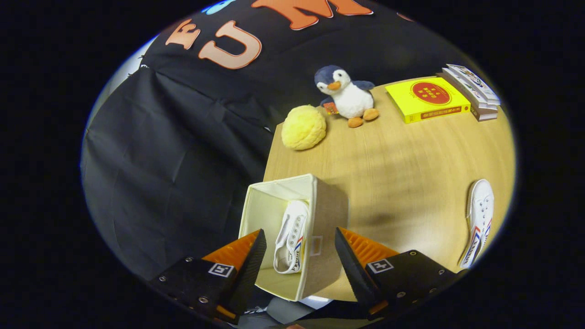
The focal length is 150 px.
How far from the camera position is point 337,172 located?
420 mm

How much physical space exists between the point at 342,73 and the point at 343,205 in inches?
15.74

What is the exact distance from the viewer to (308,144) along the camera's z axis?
0.48 m

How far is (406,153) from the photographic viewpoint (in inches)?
11.98

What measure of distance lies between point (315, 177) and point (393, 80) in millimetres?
608

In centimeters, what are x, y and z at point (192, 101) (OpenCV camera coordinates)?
(-64.3, -48.1, 65.1)

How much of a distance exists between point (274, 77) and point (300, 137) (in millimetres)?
444

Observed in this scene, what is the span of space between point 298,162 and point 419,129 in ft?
1.38

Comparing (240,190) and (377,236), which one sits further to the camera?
(240,190)

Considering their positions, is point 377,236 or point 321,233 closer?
point 321,233

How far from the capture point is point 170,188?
0.59 m

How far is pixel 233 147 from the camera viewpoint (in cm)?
91.5

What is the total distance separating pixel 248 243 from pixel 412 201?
330mm

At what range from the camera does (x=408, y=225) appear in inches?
9.31

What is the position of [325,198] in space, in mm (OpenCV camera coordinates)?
(48, 57, 256)

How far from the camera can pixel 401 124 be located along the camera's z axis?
33.5 cm

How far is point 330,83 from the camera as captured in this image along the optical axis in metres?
0.33

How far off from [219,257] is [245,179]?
0.93 m

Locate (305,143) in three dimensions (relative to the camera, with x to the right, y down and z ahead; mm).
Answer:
(27, -101, 480)

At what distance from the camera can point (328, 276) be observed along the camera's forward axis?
0.22m

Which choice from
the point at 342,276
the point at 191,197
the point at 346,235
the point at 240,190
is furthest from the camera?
the point at 240,190

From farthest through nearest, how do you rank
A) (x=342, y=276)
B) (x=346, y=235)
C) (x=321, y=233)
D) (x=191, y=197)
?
(x=191, y=197), (x=342, y=276), (x=321, y=233), (x=346, y=235)

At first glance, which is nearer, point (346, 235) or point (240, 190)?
point (346, 235)
